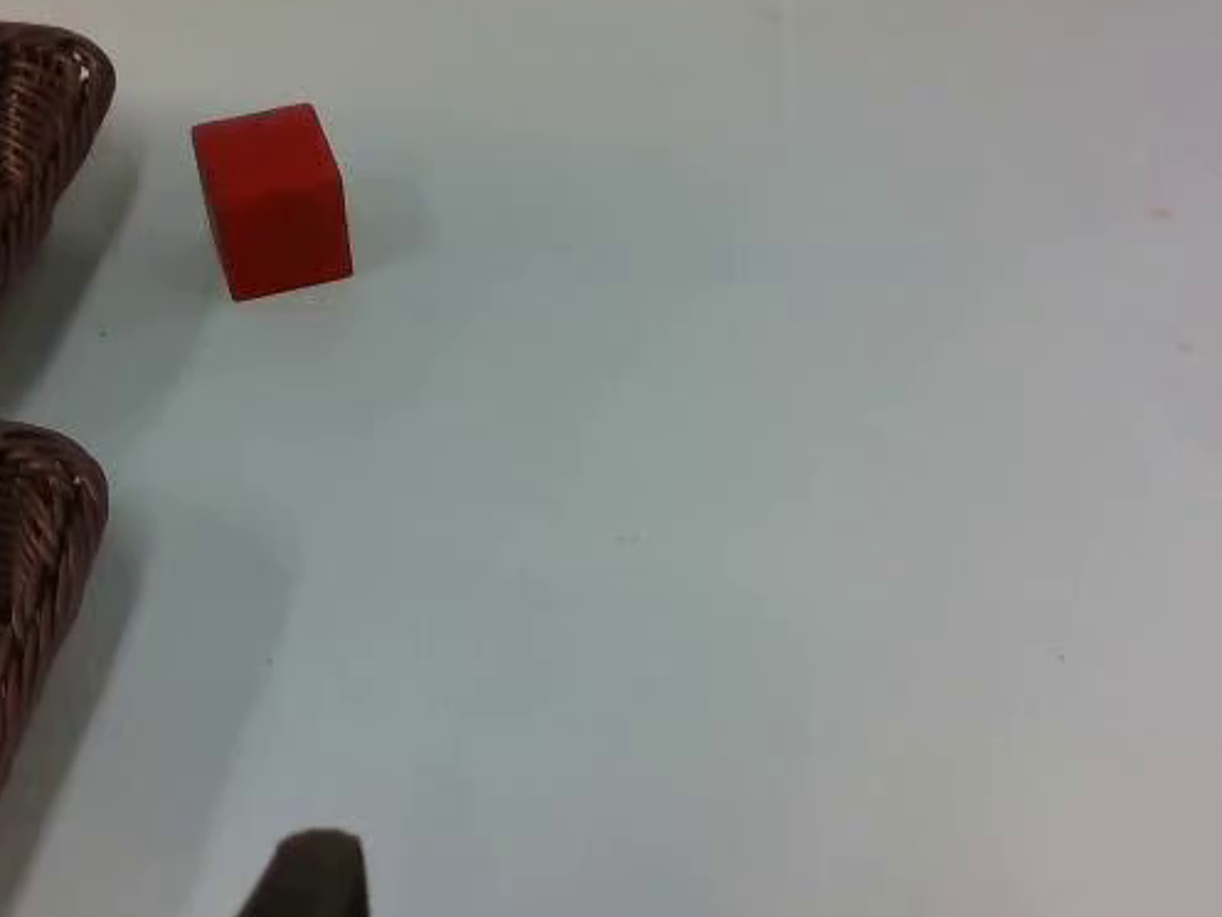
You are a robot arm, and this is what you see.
**Would you say the red cube is wider than 8 centimeters?**
No

